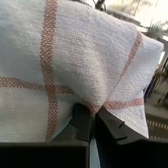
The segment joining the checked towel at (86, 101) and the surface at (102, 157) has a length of 35 millimetres.
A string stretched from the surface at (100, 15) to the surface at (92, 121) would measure 64 millimetres.
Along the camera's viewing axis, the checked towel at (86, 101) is 98 millimetres out.
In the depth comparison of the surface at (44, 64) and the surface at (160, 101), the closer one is the surface at (44, 64).
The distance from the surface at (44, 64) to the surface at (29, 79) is 16 millimetres.
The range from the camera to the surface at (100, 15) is 92 millimetres.
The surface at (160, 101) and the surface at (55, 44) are 4828 millimetres apart.
